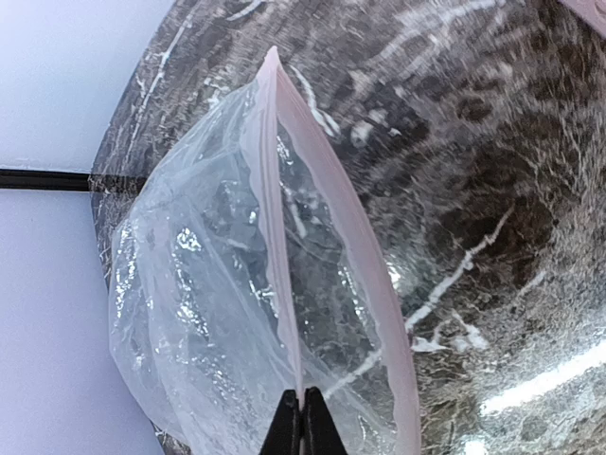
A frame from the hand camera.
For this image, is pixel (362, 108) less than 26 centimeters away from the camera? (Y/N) Y
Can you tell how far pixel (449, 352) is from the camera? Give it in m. Close to 0.155 meters.
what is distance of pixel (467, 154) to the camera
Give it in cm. Roughly 15.0 centimeters from the viewpoint.
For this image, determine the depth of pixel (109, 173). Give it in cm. 48.1 centimeters, roughly.
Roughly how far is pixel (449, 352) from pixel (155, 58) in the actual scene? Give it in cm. I get 47.0 centimeters.
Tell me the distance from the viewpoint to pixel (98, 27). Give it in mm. Close to 363 millimeters.
